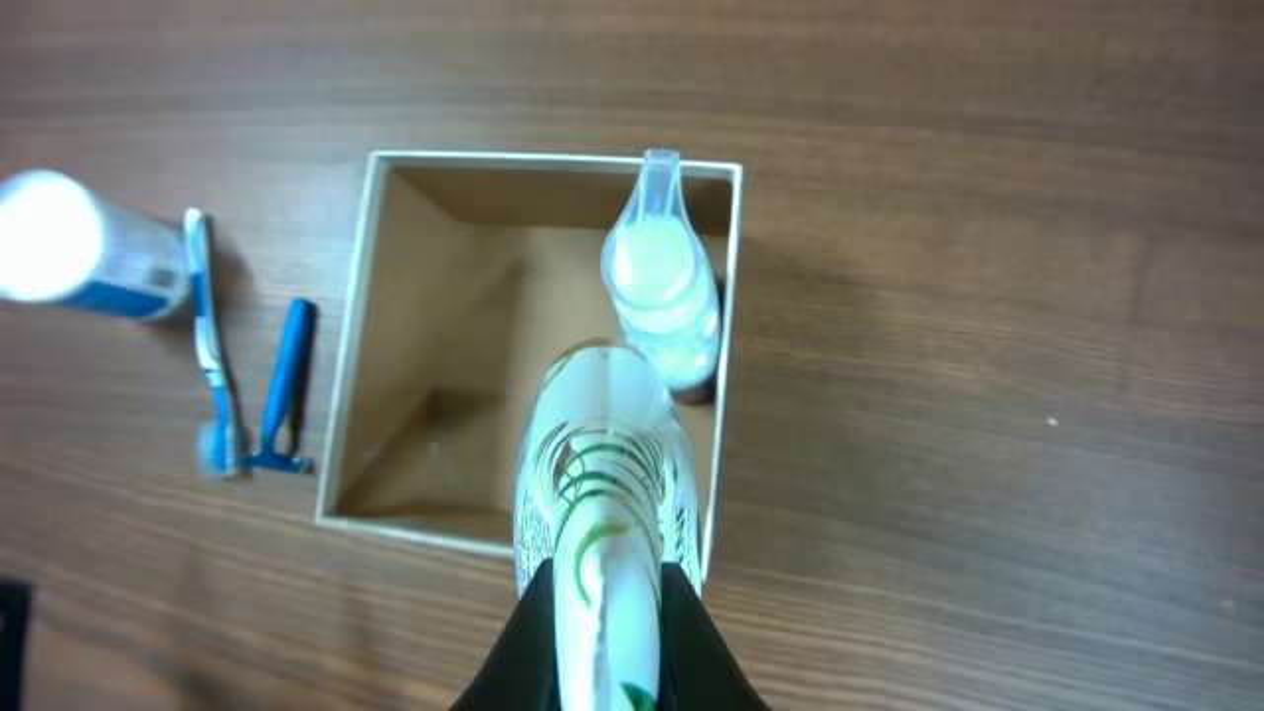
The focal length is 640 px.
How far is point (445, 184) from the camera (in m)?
0.347
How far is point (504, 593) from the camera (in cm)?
38.3
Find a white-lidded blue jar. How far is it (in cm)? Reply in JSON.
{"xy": [89, 255], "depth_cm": 37.5}
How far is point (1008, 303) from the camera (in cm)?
36.1
